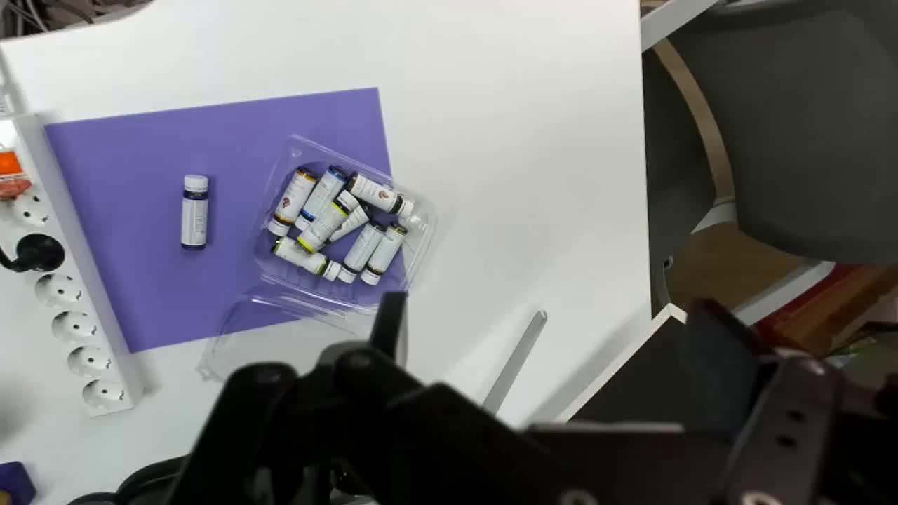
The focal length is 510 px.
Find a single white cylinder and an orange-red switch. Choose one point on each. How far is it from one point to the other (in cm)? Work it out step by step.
Single white cylinder: at (195, 217), depth: about 54.2 cm
Orange-red switch: at (9, 162), depth: about 47.1 cm
Offset across the image: about 14.1 cm
Depth offset = 54.2 - 47.1 = 7.1 cm
Total distance = sqrt(offset across the image^2 + depth offset^2) = sqrt(14.1^2 + 7.1^2) = 15.8 cm
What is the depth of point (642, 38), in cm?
68.9
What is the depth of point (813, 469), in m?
0.077
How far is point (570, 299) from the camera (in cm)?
73.7
